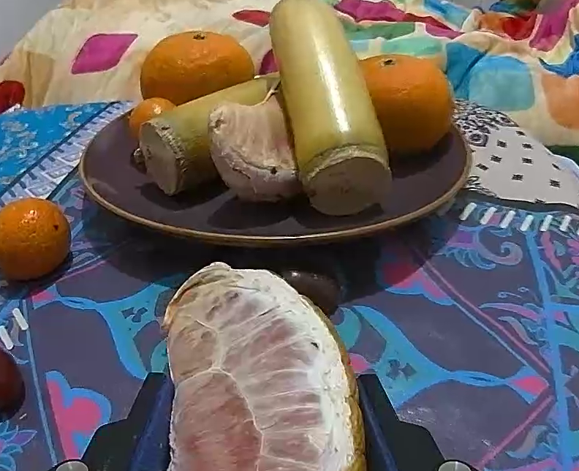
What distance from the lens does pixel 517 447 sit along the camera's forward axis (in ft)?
0.358

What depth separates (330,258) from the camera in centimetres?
17.4

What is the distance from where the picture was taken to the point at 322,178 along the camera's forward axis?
16.6cm

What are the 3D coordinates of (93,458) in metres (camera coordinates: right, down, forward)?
(-0.037, 0.042, 0.074)

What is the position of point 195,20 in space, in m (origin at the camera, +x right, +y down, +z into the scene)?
(-0.128, -0.308, 0.584)

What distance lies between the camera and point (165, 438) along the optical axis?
96mm

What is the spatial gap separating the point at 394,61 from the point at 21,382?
212 mm

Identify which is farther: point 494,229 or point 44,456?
point 494,229

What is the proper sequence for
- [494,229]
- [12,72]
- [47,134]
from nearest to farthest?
[494,229] → [47,134] → [12,72]

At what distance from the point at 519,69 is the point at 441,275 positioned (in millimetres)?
455

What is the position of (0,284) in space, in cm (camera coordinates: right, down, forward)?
(-12.5, 1.9, 16.7)

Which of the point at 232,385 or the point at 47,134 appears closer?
the point at 232,385

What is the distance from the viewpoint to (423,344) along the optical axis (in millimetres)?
143

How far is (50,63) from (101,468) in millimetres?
717

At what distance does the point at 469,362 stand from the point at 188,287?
93 mm

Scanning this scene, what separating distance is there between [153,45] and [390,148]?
45.0 centimetres

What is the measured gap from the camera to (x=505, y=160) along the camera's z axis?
233mm

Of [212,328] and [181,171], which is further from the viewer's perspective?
[181,171]

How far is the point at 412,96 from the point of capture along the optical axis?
20.1cm

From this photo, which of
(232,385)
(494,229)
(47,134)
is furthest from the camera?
(47,134)

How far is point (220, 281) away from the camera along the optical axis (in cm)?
13.1

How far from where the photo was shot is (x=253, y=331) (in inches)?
4.49

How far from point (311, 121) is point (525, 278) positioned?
4.14 inches
